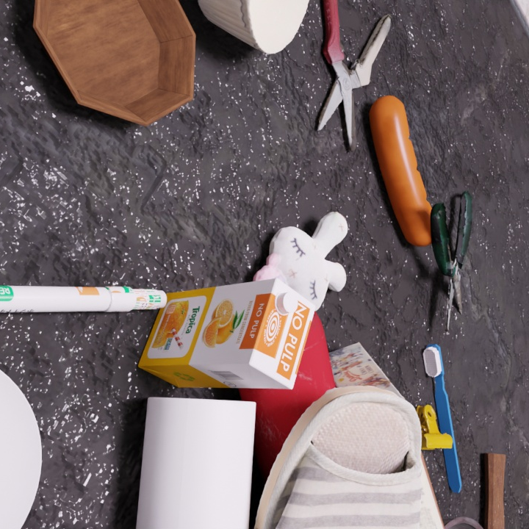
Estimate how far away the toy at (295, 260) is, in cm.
58.5
